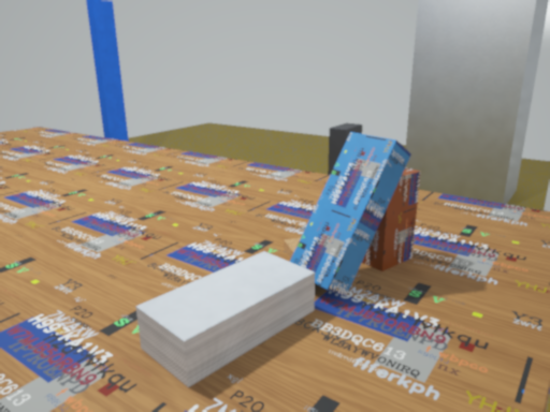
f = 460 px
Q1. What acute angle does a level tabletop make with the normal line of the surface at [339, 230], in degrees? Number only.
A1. 34

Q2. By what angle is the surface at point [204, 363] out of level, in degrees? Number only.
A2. 90

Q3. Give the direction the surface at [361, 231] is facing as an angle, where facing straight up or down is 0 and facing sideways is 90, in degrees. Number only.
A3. 89

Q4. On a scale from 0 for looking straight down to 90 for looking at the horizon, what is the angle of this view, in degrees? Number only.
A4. 71

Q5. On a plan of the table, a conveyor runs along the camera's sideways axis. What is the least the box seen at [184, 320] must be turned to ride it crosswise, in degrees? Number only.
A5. 45

